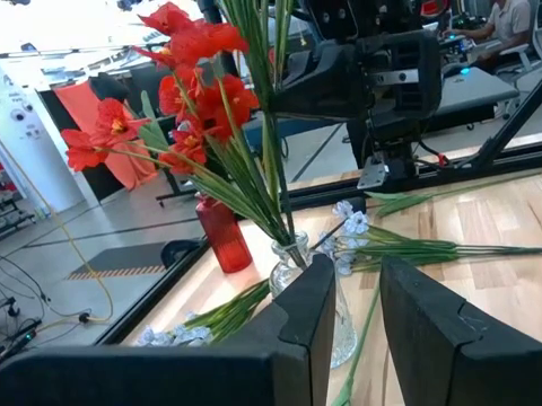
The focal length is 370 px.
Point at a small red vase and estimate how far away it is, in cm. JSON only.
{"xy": [217, 220], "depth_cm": 55.2}
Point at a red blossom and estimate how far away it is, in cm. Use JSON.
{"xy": [87, 157], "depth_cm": 20.9}
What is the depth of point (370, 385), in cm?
31.4
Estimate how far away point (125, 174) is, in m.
5.31
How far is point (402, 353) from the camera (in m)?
0.08
